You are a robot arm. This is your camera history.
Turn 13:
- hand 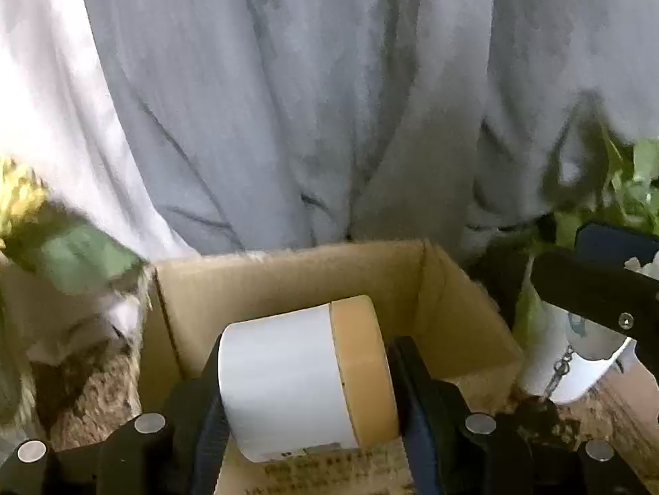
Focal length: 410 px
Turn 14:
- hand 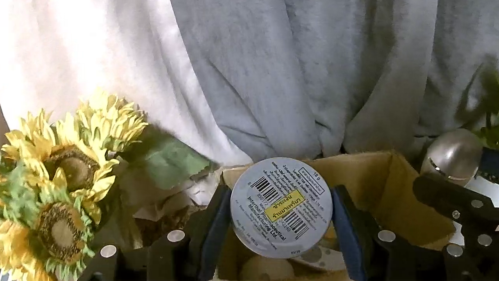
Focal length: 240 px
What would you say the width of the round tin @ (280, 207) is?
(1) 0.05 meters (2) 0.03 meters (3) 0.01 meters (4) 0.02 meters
(1)
